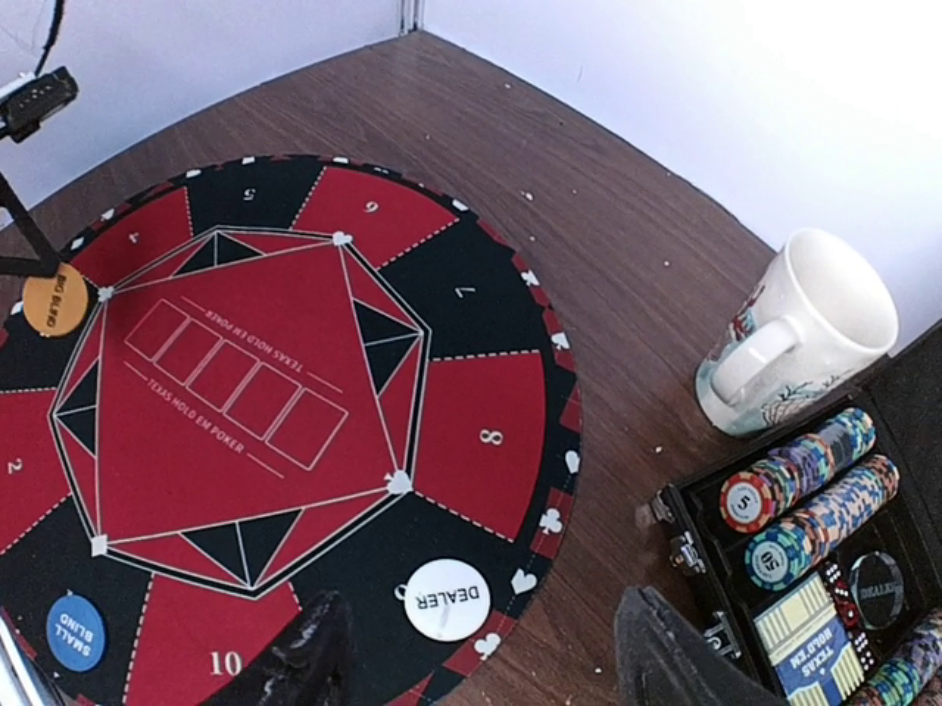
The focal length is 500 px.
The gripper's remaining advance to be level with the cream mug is 14.5 centimetres.
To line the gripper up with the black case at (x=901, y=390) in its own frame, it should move 33.3 centimetres right and 6.1 centimetres down.
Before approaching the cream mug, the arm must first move 17.7 centimetres right and 1.3 centimetres up.
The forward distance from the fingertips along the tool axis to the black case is 19.6 centimetres.
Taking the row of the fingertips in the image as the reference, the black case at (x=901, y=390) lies above it.
